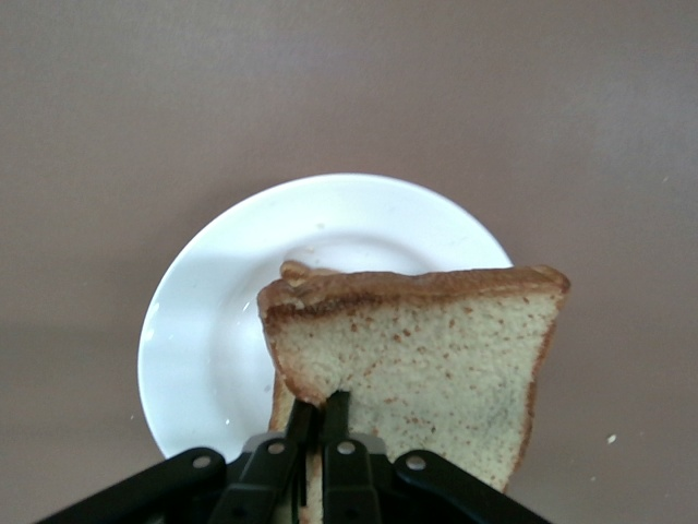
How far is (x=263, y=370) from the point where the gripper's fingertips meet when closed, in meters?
0.115

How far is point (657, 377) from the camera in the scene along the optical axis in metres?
0.315

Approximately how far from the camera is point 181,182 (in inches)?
9.42

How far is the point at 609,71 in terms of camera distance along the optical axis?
256mm

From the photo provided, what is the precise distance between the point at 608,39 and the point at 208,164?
0.814 ft

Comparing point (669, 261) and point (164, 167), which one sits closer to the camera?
point (164, 167)

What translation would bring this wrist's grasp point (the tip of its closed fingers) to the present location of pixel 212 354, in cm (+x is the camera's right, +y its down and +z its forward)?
(-7.1, -0.7, 8.3)

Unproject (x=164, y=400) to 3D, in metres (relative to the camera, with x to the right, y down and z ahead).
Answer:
(-0.103, 0.075, 0.231)

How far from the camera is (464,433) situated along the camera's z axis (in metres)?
0.167

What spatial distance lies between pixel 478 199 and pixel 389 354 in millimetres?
152

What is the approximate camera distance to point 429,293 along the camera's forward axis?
14.8 centimetres

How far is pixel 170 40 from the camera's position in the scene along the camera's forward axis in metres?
0.221

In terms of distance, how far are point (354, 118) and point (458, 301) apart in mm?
140

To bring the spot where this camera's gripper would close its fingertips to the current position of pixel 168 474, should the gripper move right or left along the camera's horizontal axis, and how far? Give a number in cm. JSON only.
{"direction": "left", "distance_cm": 3.5}

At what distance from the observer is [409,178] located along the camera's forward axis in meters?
0.256

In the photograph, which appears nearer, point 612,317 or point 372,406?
point 372,406

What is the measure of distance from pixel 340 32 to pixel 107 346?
0.754 ft

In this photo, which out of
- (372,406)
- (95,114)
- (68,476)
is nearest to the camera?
(372,406)

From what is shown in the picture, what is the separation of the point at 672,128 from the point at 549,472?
0.853ft

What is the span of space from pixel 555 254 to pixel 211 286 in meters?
0.219

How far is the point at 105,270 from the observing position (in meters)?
0.245

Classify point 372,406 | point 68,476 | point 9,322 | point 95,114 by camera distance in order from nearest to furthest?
1. point 372,406
2. point 95,114
3. point 9,322
4. point 68,476

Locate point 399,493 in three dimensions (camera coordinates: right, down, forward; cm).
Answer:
(1.2, 5.8, 10.7)

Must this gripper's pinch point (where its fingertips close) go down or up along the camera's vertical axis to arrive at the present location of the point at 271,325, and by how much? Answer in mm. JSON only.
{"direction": "up", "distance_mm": 39}

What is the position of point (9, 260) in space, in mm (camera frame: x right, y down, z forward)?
(-194, -2, 237)

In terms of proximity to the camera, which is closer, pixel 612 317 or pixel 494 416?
pixel 494 416

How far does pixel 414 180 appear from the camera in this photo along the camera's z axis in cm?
25.7
